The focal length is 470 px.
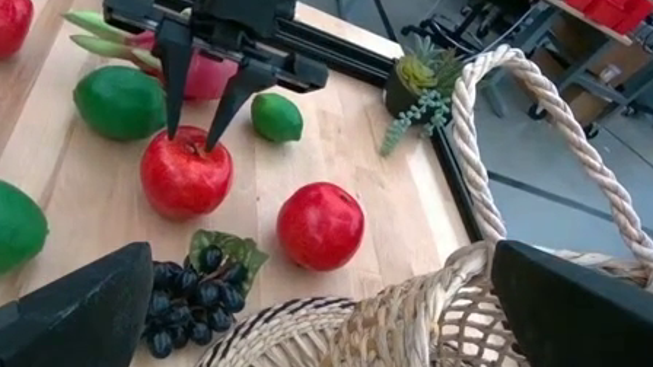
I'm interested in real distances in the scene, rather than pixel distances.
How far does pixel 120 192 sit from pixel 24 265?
10.3 centimetres

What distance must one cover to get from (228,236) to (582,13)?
9.215 feet

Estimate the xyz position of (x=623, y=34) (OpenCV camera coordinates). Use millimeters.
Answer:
(1603, -816, 2725)

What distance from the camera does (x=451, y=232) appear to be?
0.619m

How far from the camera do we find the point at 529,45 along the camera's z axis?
10.226 ft

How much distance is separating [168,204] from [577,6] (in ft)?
9.286

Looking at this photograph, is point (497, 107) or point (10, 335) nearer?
point (10, 335)

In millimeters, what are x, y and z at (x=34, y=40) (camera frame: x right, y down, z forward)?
(-305, -150, 457)

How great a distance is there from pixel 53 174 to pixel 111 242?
0.080 meters

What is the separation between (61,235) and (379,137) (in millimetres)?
443

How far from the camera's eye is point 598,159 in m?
0.285

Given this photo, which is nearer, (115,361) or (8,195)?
(115,361)

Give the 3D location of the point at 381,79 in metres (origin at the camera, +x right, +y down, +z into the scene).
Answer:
(0.084, -0.165, 0.760)

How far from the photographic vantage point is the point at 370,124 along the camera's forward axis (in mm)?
687

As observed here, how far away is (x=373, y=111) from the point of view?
716 mm

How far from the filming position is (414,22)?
340.7cm

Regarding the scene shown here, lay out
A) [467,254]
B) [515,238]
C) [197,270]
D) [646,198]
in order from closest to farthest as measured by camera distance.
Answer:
[467,254]
[197,270]
[515,238]
[646,198]

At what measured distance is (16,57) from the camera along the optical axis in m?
0.432

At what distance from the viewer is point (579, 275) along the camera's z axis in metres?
0.089

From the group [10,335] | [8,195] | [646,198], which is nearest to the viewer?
[10,335]

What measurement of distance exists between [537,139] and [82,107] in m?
3.202

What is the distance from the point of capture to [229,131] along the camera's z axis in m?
0.524

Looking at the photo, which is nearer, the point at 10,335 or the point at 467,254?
the point at 10,335
